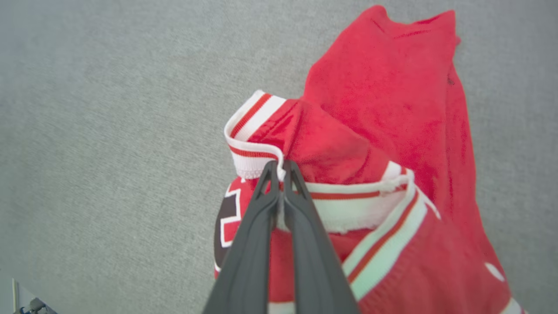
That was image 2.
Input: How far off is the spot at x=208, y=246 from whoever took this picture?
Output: 162 mm from the camera.
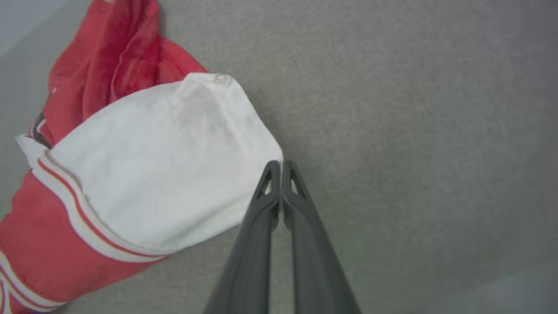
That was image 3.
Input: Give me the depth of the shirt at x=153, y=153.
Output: Somewhere near 151 mm.
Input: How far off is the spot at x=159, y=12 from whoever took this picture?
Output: Looks like 207 mm.
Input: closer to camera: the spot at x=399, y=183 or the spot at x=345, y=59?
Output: The spot at x=399, y=183 is in front.
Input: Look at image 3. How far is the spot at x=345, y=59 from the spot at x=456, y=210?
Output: ~122 mm
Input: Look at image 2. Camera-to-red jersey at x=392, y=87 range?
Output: The depth is 167 mm.
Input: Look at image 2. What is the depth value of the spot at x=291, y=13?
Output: Maybe 208 mm.
